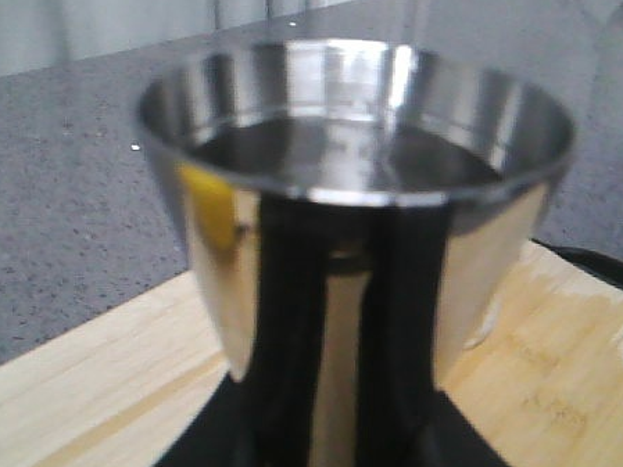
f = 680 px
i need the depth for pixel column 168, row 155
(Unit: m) 0.068 m
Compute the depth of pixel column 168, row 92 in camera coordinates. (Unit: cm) 9.8 cm
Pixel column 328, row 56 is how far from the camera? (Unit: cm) 11.1 cm
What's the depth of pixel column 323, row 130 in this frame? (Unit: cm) 11.3 cm
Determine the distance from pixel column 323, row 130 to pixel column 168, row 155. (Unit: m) 0.048 m
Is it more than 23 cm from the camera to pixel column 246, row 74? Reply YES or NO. NO
